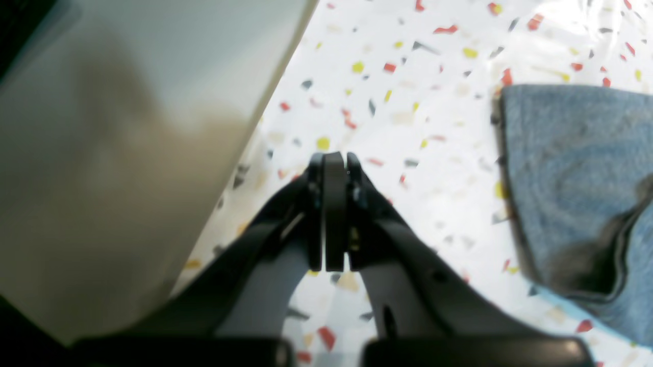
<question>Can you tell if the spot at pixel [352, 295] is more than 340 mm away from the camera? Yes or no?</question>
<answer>no</answer>
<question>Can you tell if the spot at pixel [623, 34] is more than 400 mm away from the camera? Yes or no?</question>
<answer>no</answer>
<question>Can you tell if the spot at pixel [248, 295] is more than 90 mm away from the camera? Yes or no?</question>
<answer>no</answer>
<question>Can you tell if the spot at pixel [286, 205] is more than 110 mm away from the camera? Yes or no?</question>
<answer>no</answer>
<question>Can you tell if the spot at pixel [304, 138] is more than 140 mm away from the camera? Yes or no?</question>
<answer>yes</answer>
